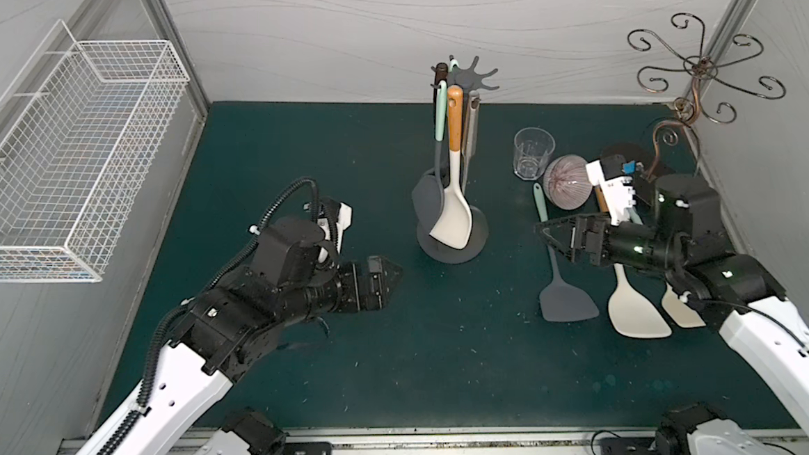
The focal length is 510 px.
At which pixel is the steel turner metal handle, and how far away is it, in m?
(471, 107), 0.706 m
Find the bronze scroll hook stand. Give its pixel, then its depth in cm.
(691, 59), 86.7 cm
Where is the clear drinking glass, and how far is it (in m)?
(533, 145), 1.104 m
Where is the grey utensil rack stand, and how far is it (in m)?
(469, 78), 0.715 m
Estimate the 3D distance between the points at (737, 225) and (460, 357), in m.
0.670
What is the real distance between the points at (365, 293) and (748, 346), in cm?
42.2
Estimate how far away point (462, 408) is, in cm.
80.7
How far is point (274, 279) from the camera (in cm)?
53.3
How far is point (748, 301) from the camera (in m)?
0.519
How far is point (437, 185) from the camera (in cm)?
86.2
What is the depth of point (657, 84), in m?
0.818
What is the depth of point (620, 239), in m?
0.654
